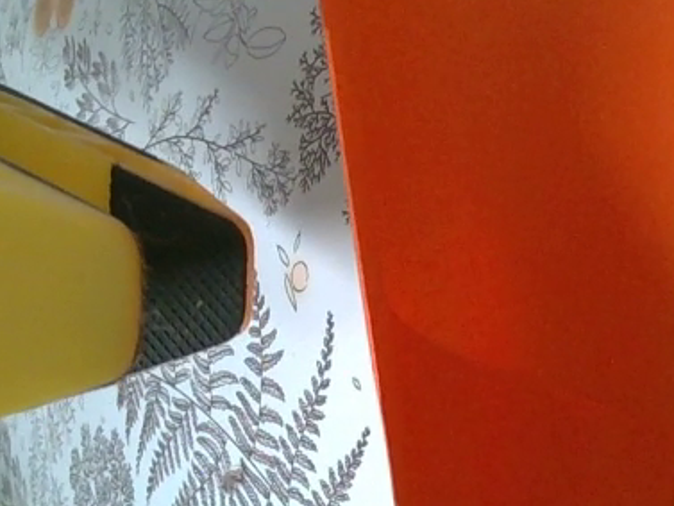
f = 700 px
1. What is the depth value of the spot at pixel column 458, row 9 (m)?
0.107 m
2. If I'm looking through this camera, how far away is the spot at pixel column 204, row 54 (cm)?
22.5 cm
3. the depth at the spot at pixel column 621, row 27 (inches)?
3.8 in
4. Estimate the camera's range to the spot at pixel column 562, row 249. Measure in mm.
96 mm
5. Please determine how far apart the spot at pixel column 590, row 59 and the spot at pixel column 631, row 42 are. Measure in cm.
0.6 cm
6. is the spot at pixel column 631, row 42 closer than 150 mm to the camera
Yes
